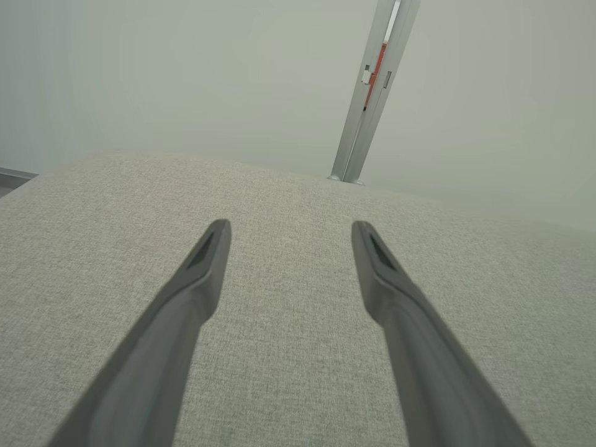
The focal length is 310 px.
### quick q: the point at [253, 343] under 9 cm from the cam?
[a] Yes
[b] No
b

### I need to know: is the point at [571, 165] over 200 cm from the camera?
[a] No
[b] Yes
a

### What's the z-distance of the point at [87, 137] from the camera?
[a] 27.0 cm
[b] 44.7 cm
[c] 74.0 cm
c

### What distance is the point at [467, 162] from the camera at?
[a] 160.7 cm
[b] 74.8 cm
b

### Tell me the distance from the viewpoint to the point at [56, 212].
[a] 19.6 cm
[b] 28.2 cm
b

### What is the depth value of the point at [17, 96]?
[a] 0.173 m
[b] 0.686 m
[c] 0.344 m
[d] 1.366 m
b

